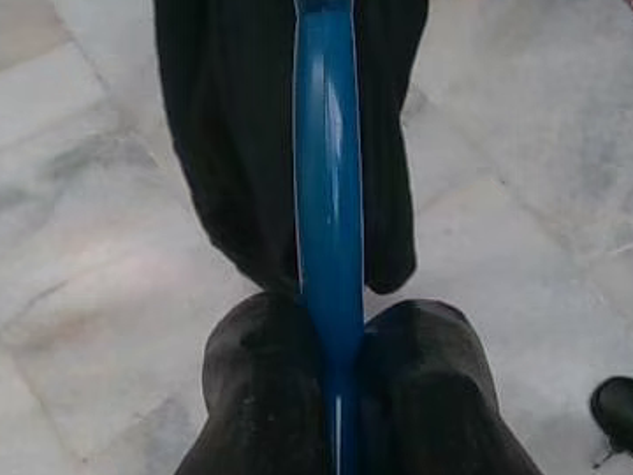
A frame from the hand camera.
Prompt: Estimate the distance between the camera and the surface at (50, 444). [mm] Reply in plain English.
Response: The distance from the camera to the surface at (50, 444) comes out to 744 mm.

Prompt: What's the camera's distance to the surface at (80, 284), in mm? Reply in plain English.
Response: In camera coordinates, the surface at (80, 284) has a depth of 817 mm.

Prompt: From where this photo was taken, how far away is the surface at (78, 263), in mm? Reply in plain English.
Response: Seen from the camera, the surface at (78, 263) lies at a depth of 828 mm.

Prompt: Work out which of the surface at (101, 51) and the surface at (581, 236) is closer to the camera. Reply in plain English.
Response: The nearer to the camera, of the surface at (101, 51) and the surface at (581, 236), is the surface at (581, 236).

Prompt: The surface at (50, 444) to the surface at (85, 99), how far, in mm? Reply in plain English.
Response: The straight-line distance between the surface at (50, 444) and the surface at (85, 99) is 435 mm.

